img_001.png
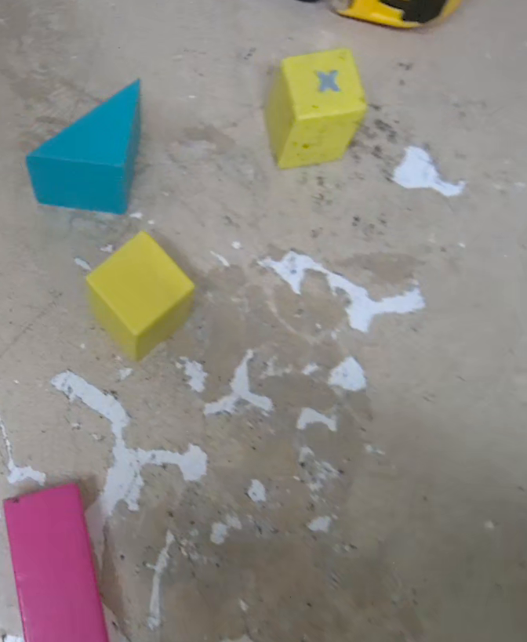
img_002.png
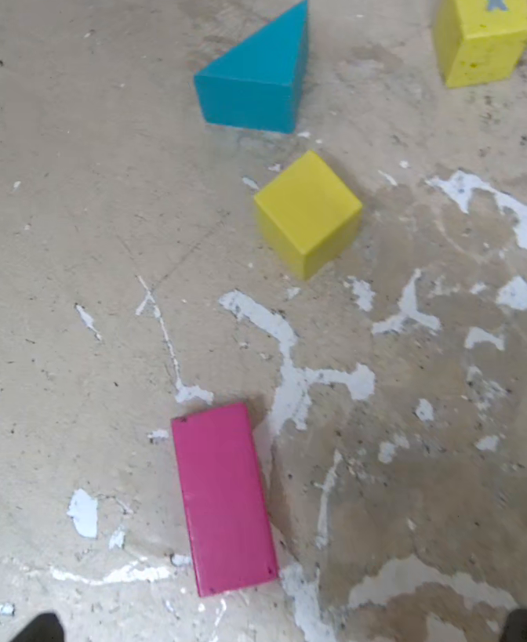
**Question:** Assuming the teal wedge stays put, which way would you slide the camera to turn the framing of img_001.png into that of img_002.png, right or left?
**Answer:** Left.

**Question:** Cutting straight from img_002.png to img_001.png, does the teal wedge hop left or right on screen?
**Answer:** Left.

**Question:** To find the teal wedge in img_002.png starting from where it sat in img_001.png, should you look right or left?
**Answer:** Right.

